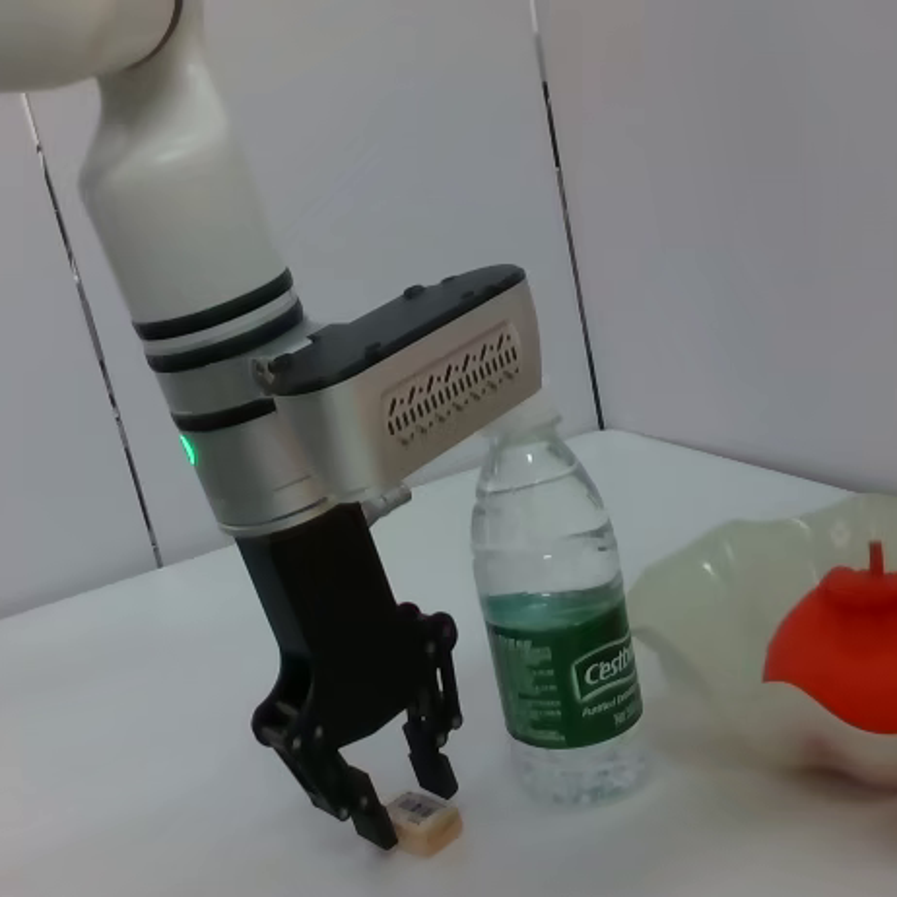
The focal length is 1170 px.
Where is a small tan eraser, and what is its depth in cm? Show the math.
Pixel: (428, 824)
Edges: (396, 832), (457, 809)
Size in pixels = √((457 − 396)² + (832 − 809)²) = 65 px
Real size ≈ 2.7 cm
Depth = focal length × real size / size in pixels = 1170 × 2.7 / 65 = 48.6 cm
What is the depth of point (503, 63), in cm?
95.3
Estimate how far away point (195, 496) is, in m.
0.937
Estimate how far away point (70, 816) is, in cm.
56.9
